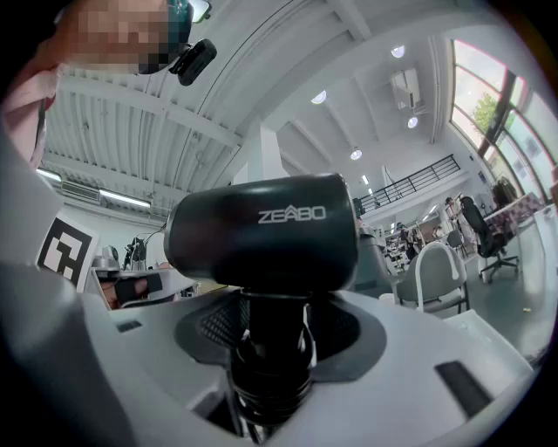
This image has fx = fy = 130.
Depth of the barrel located at <261, 231> from the viewer?
74 millimetres.
The surface at <286, 108> to the barrel located at <261, 231>, how far?
1564 millimetres.
between the surface at <286, 108> and the surface at <316, 118> which is further from camera
The surface at <316, 118>.
What depth does the camera see the surface at <198, 177> at?
2126 millimetres.
Quick one: depth of the surface at <391, 204>?
4414 millimetres.
